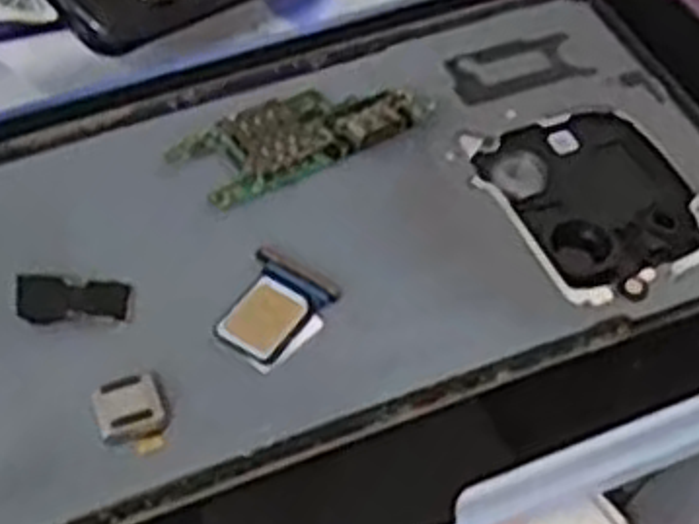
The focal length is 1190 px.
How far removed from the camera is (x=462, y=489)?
0.159 m

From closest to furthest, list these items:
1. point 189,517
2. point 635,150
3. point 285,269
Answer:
1. point 189,517
2. point 285,269
3. point 635,150

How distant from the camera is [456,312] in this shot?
183mm

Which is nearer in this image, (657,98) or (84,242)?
(84,242)

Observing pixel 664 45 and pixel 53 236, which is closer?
pixel 53 236

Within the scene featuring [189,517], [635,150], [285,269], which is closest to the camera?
[189,517]

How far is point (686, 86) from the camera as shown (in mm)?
217

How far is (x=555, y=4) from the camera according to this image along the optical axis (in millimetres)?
229

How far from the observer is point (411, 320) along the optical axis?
7.15 inches

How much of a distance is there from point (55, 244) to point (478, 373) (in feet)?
0.226

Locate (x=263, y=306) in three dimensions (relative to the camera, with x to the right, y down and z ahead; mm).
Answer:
(-13, 7, 178)

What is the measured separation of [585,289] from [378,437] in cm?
4.4

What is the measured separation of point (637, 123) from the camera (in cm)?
21.4

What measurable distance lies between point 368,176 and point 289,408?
47 millimetres

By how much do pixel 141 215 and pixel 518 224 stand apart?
0.061 m

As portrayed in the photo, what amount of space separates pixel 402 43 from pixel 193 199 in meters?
0.052

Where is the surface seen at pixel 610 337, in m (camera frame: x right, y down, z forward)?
(0.039, 0.011, 0.181)

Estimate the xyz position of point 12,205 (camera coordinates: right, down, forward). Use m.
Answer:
(-0.055, -0.009, 0.191)

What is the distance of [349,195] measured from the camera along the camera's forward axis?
195 mm

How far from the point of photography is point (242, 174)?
0.640ft

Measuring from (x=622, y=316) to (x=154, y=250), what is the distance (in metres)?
0.073

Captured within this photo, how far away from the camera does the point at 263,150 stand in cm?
19.8

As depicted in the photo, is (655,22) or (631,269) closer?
(631,269)
